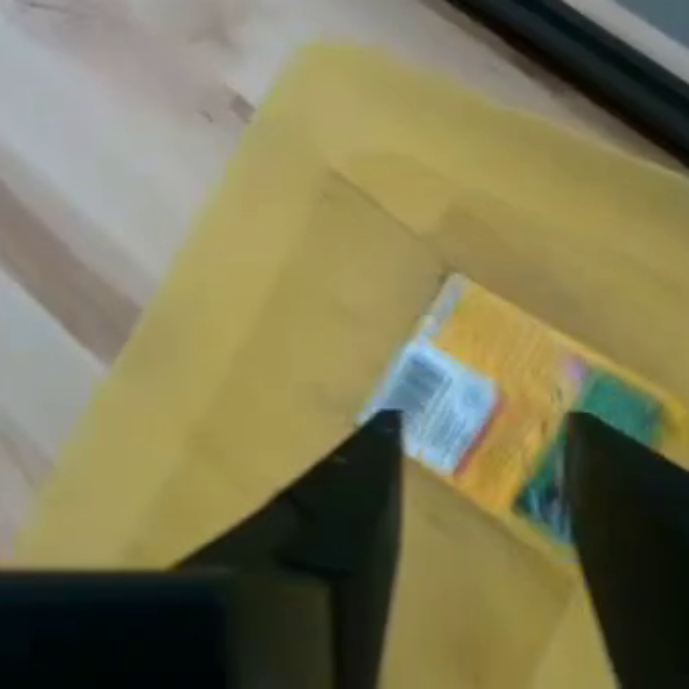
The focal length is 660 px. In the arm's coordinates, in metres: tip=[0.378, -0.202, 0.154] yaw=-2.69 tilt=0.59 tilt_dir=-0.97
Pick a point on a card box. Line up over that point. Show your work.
Card box: pixel (507, 429)
Spot straight below the gripper: (486, 460)
Gap right in the picture ≈ 0.008 m
Gap up in the picture ≈ 0.012 m
Picture right, in the arm's axes = (cos(yaw), sin(yaw)) = (cos(-2.69), sin(-2.69)) = (-0.900, -0.436)
Picture up, in the arm's axes = (-sin(yaw), cos(yaw)) = (0.436, -0.900)
Move = gap right · picture right + gap up · picture up = 0.008 · (-0.900, -0.436) + 0.012 · (0.436, -0.900) = (-0.002, -0.014) m
Target = tip + move = (0.378, -0.202) + (-0.002, -0.014) = (0.376, -0.216) m
Length of the move = √((-0.002)² + (-0.014)²) = 0.014 m
Already lined up (within 0.02 m)? 0.014 < 0.02, so yes
